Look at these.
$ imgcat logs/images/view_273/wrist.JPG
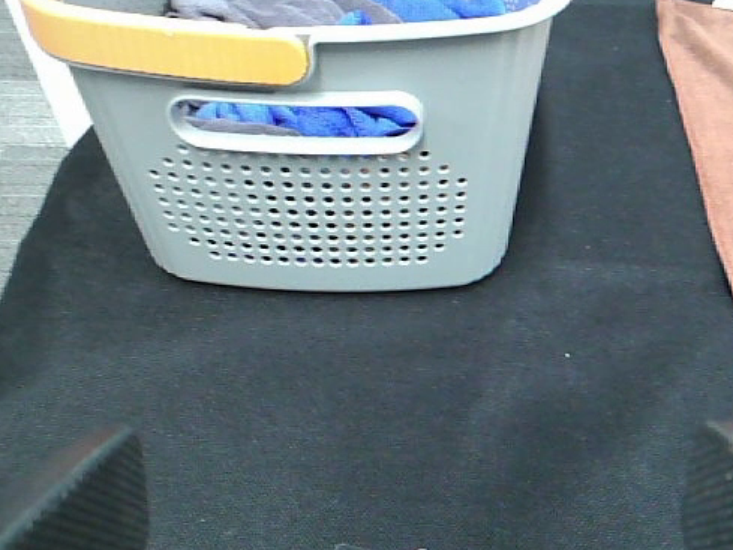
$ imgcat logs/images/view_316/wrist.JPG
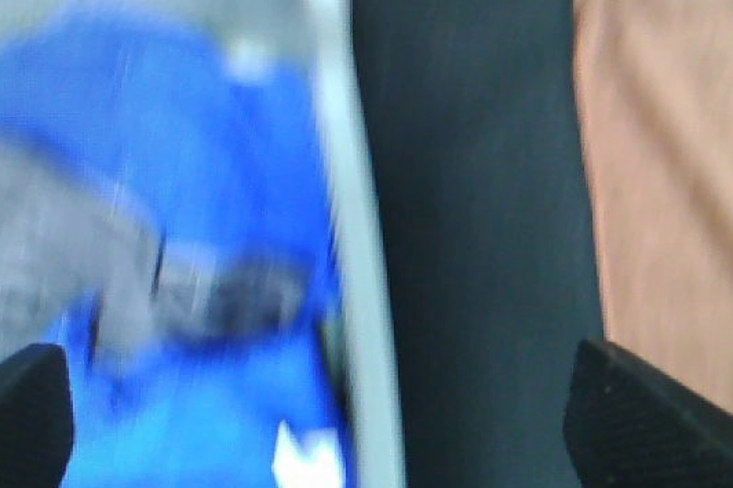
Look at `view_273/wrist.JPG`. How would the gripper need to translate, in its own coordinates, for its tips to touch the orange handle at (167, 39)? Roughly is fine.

Left 0.11m, then up 0.06m, then forward 0.25m.

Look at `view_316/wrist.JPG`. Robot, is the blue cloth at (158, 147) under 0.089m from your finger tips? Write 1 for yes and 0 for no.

0

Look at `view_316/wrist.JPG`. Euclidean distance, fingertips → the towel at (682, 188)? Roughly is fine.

0.32m.

